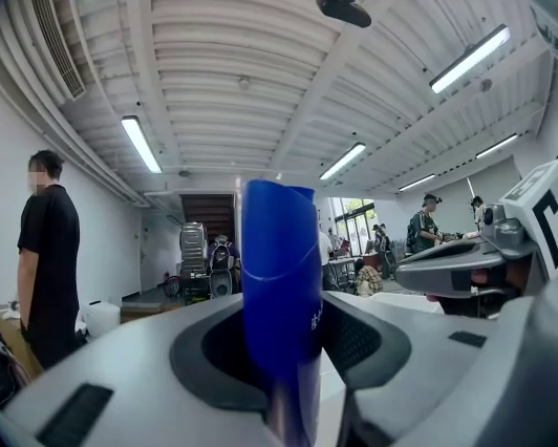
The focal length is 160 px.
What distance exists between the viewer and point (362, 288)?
291.9cm

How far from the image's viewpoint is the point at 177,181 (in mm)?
3178

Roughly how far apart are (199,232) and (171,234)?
182.8 centimetres

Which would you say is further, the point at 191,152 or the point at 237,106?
the point at 191,152

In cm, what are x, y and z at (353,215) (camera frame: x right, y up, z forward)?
(270.5, 26.6, 531.2)

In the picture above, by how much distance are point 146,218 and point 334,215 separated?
626.5 cm

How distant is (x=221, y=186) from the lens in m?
3.484

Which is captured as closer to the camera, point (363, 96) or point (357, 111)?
point (363, 96)

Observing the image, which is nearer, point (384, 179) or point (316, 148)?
point (316, 148)

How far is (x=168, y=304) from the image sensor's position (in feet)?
9.654

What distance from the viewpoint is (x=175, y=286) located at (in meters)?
3.711

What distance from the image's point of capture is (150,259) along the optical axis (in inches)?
149.15

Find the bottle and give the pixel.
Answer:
[279, 293]

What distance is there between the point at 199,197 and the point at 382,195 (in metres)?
5.644

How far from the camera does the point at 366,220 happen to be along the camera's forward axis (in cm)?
502.6

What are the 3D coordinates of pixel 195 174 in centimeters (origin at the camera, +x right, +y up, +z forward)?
(-190.7, 108.7, 327.6)

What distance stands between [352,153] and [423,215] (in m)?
1.522

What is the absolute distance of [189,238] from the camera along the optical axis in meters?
3.363
